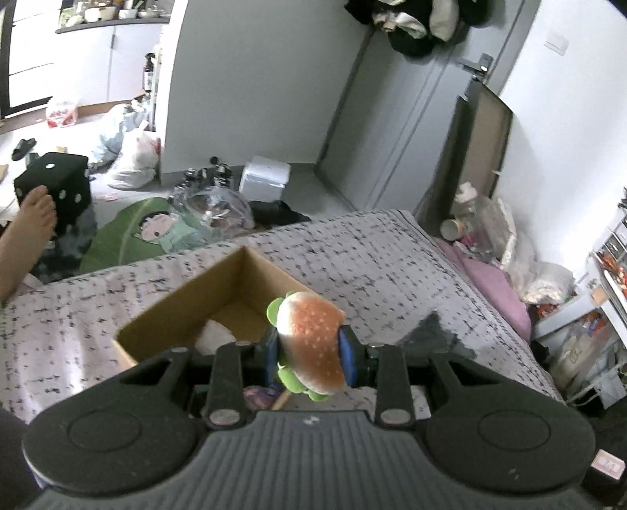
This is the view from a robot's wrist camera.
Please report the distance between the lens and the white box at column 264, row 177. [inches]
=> 49.4 in
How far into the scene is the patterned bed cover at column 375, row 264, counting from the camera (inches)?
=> 20.8 in
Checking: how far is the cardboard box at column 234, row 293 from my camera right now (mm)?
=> 386 mm
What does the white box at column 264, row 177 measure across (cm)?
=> 20.1 cm
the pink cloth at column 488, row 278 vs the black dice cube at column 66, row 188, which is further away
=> the black dice cube
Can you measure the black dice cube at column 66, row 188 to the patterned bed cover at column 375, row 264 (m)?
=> 1.067 m
